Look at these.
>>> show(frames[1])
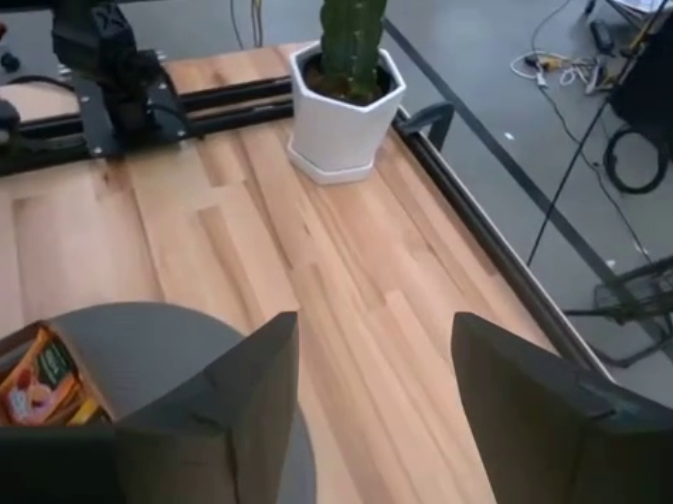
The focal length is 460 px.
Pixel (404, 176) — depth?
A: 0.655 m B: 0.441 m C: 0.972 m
A
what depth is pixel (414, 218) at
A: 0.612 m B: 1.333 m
A
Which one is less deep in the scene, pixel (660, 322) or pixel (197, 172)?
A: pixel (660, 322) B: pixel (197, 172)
B
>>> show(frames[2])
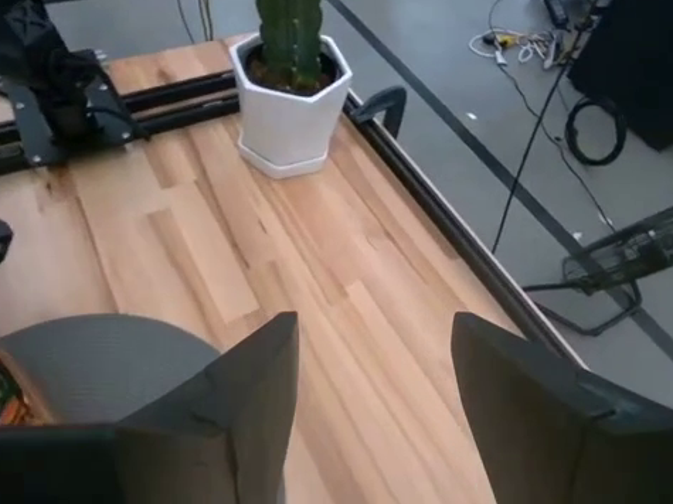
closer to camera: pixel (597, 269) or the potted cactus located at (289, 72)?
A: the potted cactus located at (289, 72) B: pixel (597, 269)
A
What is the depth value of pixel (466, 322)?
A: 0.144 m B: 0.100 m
B
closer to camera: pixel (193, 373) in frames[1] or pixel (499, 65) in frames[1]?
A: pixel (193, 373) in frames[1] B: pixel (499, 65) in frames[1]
A
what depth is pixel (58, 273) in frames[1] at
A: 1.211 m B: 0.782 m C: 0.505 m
C
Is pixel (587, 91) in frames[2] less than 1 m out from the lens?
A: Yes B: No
B
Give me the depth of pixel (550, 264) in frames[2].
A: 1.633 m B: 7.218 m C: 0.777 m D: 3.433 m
A
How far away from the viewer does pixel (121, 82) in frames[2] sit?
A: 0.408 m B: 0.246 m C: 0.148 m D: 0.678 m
D
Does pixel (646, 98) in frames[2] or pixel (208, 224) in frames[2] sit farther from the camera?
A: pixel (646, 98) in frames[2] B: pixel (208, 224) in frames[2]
A
